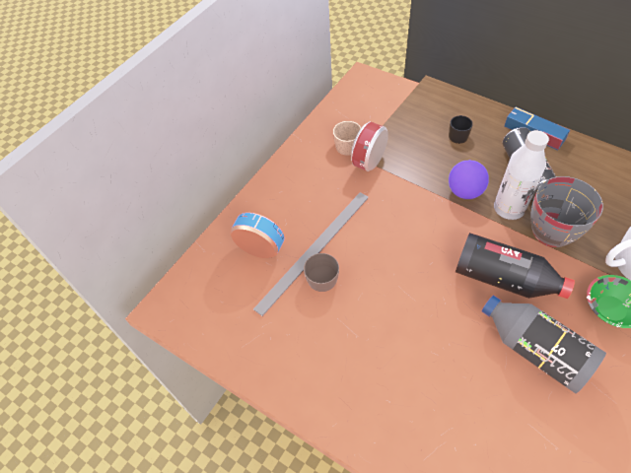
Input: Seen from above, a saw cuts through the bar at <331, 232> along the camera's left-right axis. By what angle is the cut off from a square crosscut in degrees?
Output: about 43°
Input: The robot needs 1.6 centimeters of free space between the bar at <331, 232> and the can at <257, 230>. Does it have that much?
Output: yes
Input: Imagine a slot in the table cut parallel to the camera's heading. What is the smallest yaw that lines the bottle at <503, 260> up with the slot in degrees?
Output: about 59°
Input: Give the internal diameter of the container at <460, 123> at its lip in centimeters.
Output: about 3.9 centimeters
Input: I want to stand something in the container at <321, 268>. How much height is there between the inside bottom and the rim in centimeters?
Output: about 3.1 centimeters
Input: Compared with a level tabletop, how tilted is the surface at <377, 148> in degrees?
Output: about 89°
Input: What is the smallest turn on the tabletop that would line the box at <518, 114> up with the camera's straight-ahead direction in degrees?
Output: about 46°
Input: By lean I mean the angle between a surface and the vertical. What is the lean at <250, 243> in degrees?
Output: about 0°
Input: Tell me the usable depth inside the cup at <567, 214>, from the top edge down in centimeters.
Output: about 8.4 centimeters
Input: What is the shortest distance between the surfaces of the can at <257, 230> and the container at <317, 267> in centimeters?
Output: about 4.9 centimeters
